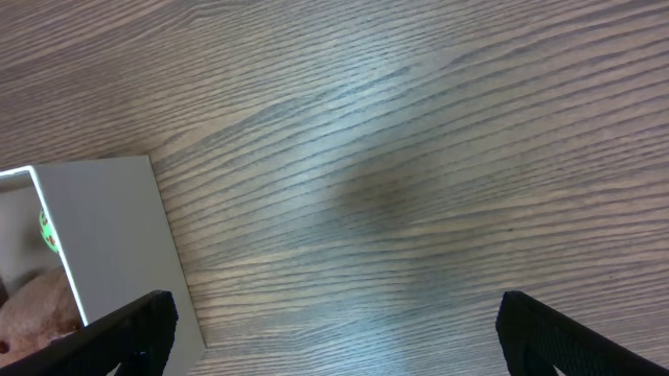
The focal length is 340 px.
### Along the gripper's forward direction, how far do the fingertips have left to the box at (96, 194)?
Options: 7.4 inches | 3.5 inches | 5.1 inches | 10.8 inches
5.1 inches

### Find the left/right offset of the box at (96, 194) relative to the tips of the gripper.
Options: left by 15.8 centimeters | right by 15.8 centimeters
left by 15.8 centimeters

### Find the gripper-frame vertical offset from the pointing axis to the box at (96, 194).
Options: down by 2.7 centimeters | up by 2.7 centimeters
down by 2.7 centimeters

